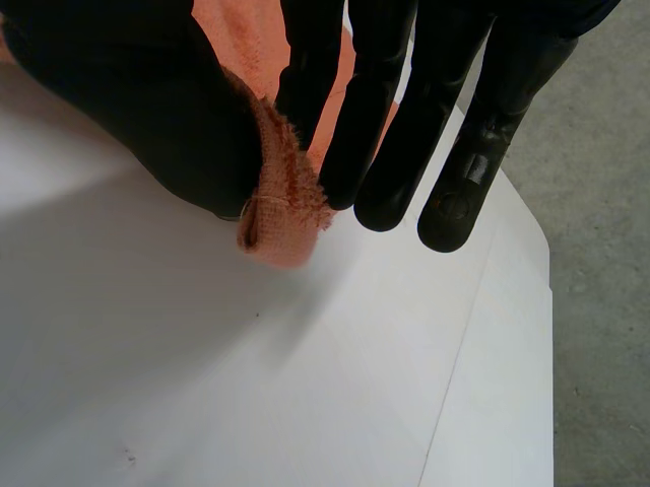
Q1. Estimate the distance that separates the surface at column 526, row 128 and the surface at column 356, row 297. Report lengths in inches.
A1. 20.3

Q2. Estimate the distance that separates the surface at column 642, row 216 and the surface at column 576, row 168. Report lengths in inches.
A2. 4.6

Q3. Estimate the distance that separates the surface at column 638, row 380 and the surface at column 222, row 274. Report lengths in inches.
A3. 32.4

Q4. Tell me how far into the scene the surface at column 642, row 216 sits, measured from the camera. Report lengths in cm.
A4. 58.9

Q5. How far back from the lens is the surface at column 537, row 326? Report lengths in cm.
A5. 42.3

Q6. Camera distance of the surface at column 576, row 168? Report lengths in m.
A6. 0.603

